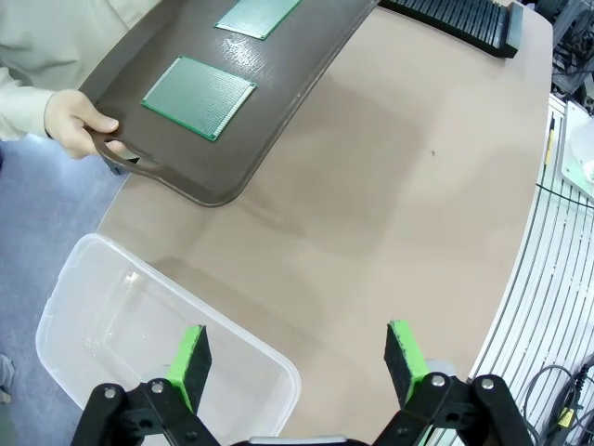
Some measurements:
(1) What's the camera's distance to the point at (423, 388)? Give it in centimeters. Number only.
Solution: 9.1
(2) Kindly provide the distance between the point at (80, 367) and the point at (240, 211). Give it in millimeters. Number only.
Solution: 333
